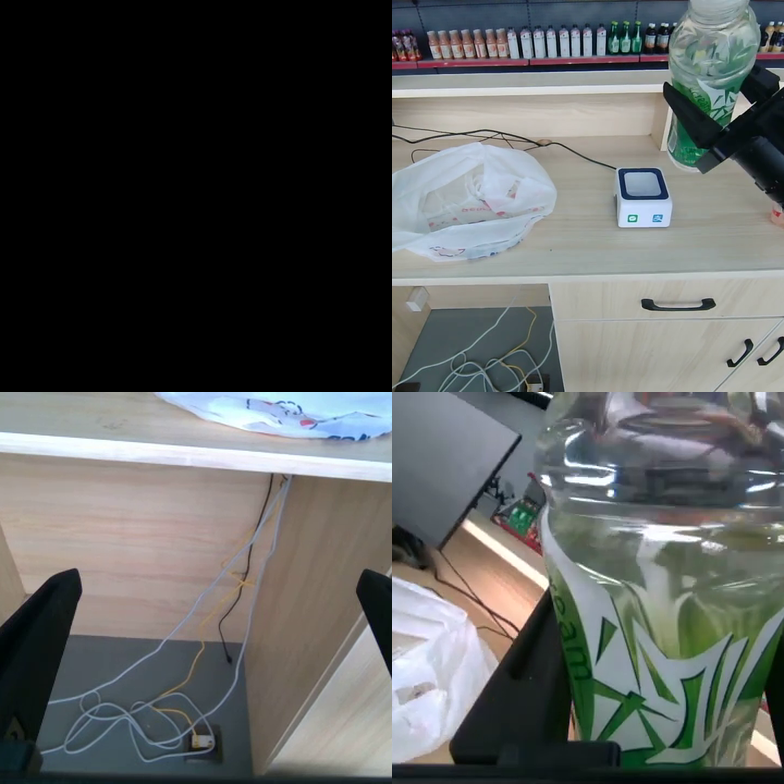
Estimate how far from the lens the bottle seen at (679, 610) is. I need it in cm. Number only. 7.1
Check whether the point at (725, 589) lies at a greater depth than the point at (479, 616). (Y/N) N
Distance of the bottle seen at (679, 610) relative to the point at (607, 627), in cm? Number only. 1.6
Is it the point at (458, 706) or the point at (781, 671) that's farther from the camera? point at (458, 706)
